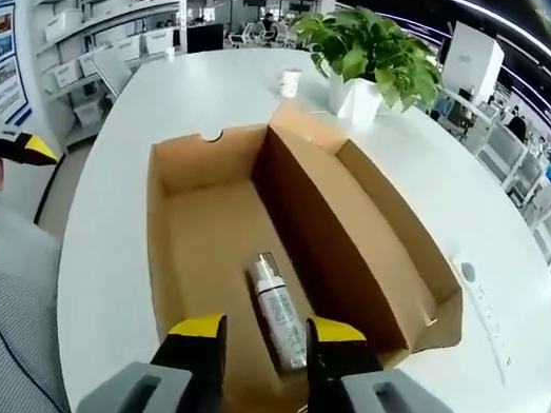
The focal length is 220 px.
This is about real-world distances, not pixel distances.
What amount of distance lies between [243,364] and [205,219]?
17.8cm

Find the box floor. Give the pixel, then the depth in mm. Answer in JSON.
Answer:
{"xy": [205, 258], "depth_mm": 238}

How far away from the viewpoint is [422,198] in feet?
1.189

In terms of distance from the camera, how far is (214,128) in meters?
0.435

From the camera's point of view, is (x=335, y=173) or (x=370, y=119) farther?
(x=370, y=119)

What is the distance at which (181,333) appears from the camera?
7.9 cm

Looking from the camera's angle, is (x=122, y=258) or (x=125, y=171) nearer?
(x=122, y=258)

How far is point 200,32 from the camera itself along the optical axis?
1.741 meters

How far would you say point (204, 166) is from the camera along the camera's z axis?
0.941 feet

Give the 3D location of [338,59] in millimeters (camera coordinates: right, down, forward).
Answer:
(144, -331, 407)

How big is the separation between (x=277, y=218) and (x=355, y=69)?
31.7 centimetres

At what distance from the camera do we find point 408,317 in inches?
5.42

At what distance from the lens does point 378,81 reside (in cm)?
35.8

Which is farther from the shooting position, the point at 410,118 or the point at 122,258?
the point at 410,118

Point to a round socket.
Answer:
(468,272)

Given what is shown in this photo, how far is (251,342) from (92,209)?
0.307 metres

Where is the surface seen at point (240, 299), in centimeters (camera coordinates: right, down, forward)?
(-3.5, 9.5, 21.2)

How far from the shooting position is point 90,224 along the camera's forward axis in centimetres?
24.5

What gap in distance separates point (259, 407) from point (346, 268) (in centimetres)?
15.2
